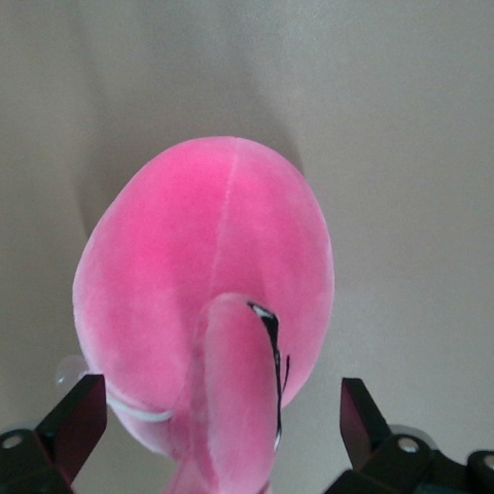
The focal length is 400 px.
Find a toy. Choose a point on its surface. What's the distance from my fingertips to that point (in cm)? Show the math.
Where the fingertips would meet: pixel (224, 402), depth ≈ 16.4 cm
Toy: pixel (210, 278), depth ≈ 16.5 cm
Forward = object depth - fingertip depth = 16.5 - 16.4 = 0.1 cm
Right of the fingertips ≈ -0.6 cm
Down from the fingertips ≈ -5.1 cm
Total distance = sqrt(forward^2 + right^2 + down^2) = sqrt(0.1^2 + (-0.6)^2 + (-5.1)^2) = 5.1 cm
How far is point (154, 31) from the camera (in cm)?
24.2
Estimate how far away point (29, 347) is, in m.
0.327
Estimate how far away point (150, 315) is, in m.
0.163
